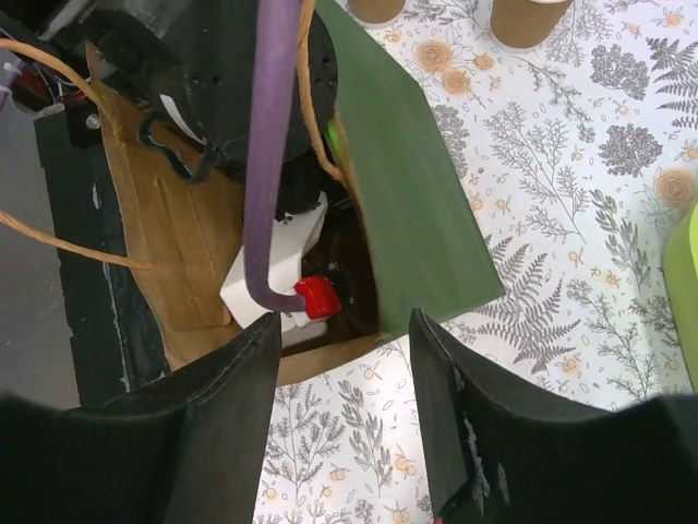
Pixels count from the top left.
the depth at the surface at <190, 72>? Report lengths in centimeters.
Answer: Roughly 12.5 centimeters from the viewpoint.
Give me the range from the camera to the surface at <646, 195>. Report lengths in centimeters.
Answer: Looks like 43.2 centimeters.
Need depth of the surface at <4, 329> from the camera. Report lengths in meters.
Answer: 0.468 meters, roughly.
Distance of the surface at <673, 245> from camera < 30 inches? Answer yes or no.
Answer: yes
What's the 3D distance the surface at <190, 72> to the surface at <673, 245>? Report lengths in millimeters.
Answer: That's roughly 432 millimeters.
